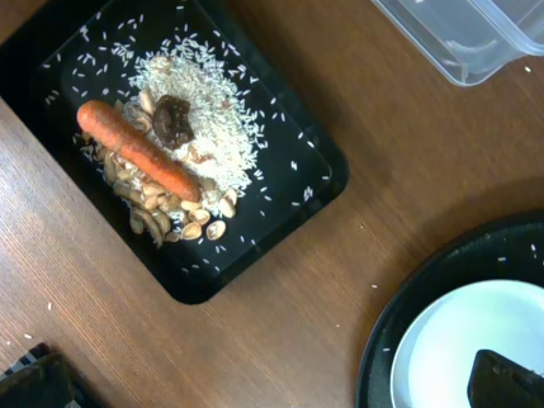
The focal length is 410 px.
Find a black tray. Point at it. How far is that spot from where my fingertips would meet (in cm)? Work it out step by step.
Where the fingertips would meet: at (270, 374), depth ~ 9.5 cm
Black tray: at (192, 267), depth ~ 38.4 cm
Forward = object depth - fingertip depth = 38.4 - 9.5 = 28.9 cm
Right of the fingertips ~ -7.5 cm
Down from the fingertips ~ 0.3 cm
Total distance = sqrt(forward**2 + right**2 + down**2) = sqrt(28.9**2 + (-7.5)**2 + 0.3**2) = 29.9 cm
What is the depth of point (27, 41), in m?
0.341
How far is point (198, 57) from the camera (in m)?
0.363
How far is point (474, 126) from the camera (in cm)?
36.6
